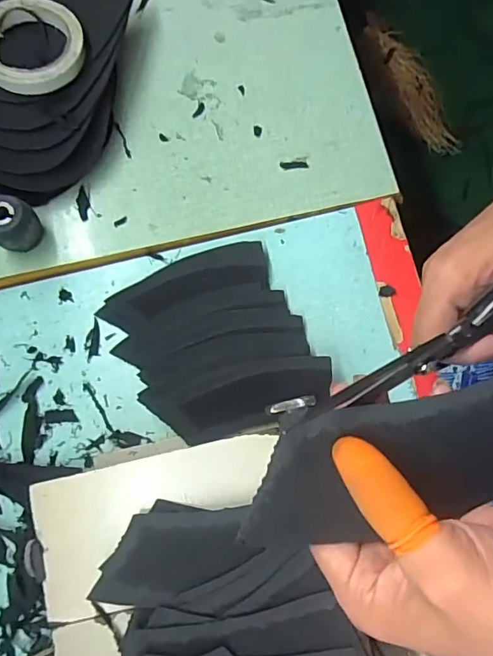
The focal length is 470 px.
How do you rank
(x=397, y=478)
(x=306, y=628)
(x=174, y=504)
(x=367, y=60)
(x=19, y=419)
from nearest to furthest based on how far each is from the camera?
(x=397, y=478), (x=306, y=628), (x=174, y=504), (x=19, y=419), (x=367, y=60)

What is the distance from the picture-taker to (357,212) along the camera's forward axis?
50.9 cm

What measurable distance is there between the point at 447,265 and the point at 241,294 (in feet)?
0.875

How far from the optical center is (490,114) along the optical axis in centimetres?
138.3

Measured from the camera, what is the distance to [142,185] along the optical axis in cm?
50.9

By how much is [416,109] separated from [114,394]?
3.974 ft

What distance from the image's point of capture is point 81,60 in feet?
1.565

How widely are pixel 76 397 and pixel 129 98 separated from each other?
0.332m

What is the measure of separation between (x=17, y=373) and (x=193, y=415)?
0.192 metres

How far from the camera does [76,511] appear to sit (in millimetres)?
318

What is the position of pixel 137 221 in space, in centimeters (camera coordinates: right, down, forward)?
(-11.5, -11.2, 50.1)

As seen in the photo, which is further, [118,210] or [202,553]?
[118,210]

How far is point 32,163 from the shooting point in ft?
1.557

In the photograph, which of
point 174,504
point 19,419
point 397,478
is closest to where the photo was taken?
point 397,478

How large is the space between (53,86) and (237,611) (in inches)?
19.21

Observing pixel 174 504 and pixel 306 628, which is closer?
pixel 306 628

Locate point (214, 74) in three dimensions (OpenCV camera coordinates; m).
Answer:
(-0.035, -0.283, 0.536)

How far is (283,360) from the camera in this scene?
454mm

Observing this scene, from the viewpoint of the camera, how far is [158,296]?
481mm

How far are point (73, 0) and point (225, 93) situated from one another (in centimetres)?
17.7

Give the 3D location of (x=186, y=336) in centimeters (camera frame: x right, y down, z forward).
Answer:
(-6.1, 0.9, 47.6)

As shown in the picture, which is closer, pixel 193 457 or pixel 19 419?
pixel 193 457

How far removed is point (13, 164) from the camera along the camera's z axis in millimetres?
472
